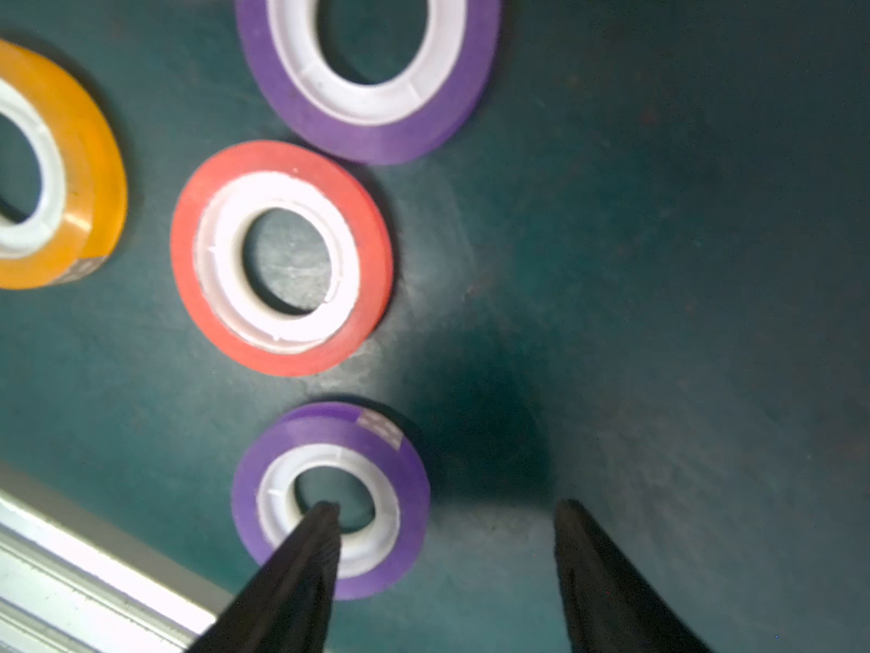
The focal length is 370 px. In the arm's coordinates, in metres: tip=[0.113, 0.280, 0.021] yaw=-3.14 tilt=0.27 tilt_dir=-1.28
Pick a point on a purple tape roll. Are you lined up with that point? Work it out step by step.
Purple tape roll: at (330, 433)
Where the gripper would land: (452, 496)
Offset right in the picture ~ -0.032 m
Offset up in the picture ~ 0.022 m
Picture right, in the arm's axes = (cos(yaw), sin(yaw)) = (cos(-3.14), sin(-3.14)) = (-1.000, -0.002)
Picture up, in the arm's axes = (-sin(yaw), cos(yaw)) = (0.002, -1.000)
Move = offset right * picture right + offset up * picture up = -0.032 * (-1.000, -0.002) + 0.022 * (0.002, -1.000) = (0.032, -0.022) m
New position = tip + move = (0.113, 0.280) + (0.032, -0.022) = (0.145, 0.258) m
Length of the move = sqrt(0.032**2 + (-0.022)**2) = 0.039 m
Lined up (within 0.02 m)? 0.039 >= 0.02, so no
